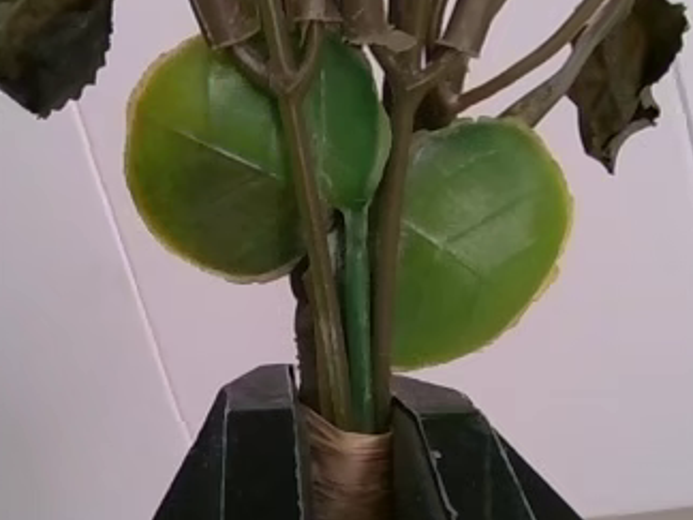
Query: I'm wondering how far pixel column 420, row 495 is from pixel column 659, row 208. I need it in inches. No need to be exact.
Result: 20
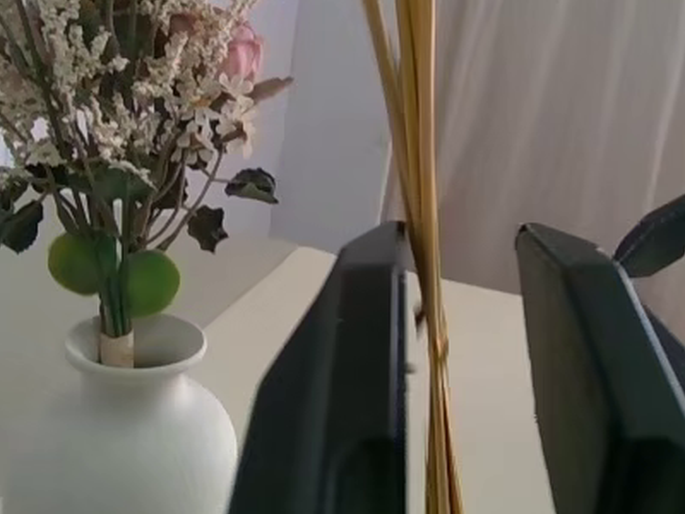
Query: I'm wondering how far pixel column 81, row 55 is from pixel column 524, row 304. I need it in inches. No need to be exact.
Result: 7
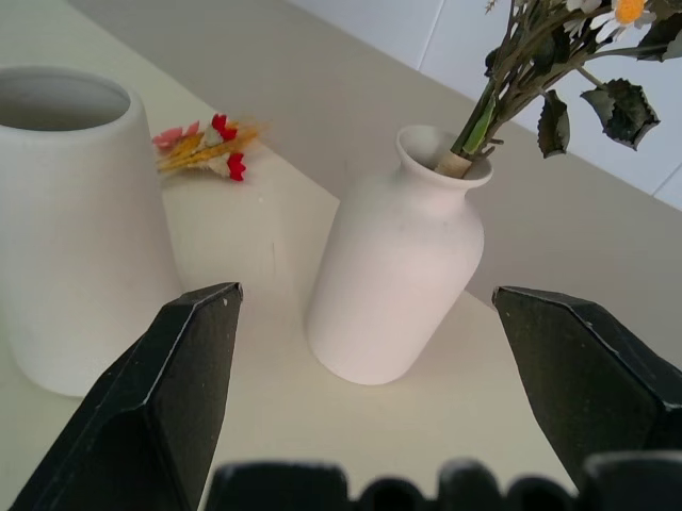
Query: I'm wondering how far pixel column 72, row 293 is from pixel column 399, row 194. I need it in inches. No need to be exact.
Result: 6
